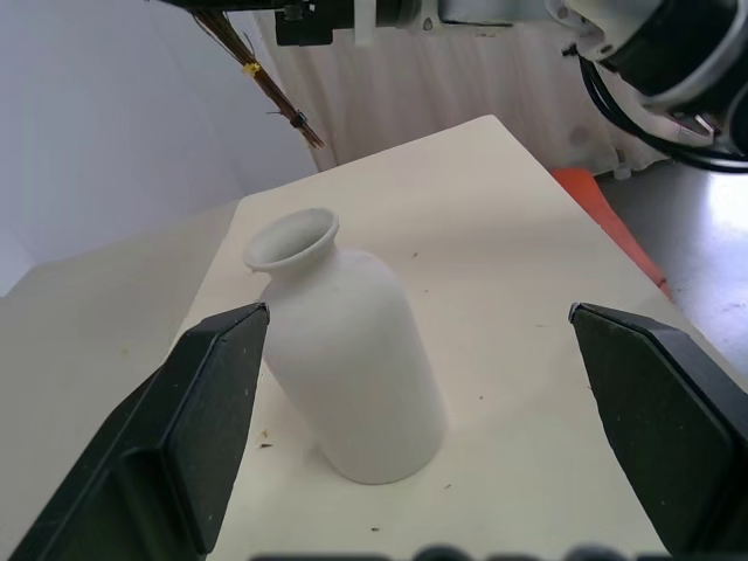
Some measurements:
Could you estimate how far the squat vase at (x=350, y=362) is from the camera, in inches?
7.8 inches
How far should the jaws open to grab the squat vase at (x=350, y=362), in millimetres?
72 millimetres
